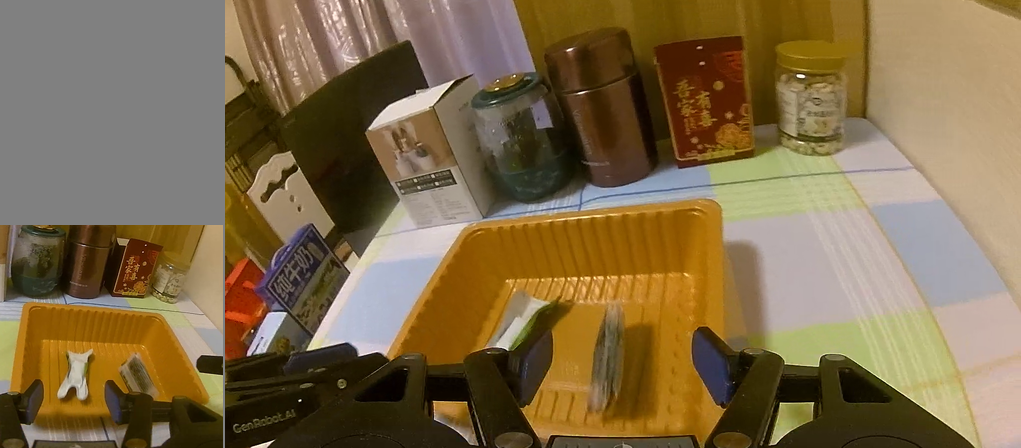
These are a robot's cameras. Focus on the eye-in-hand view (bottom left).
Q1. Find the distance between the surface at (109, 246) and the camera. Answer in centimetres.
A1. 47.1

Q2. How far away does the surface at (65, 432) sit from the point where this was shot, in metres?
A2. 0.252

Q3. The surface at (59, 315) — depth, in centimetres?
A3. 35.9

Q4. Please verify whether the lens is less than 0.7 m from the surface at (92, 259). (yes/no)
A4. yes

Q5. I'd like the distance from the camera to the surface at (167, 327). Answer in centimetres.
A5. 39.9

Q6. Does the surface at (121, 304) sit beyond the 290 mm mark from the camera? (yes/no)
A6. yes

